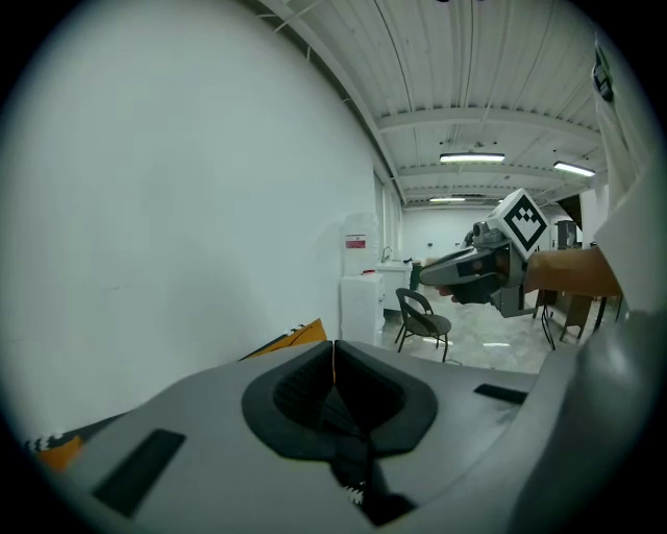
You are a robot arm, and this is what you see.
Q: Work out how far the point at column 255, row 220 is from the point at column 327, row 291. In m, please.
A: 0.743m
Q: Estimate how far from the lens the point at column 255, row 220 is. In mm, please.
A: 657mm
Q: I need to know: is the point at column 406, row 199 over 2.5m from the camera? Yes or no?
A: yes
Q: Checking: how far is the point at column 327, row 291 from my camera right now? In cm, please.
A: 120.2cm
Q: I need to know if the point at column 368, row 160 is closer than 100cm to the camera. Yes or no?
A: no
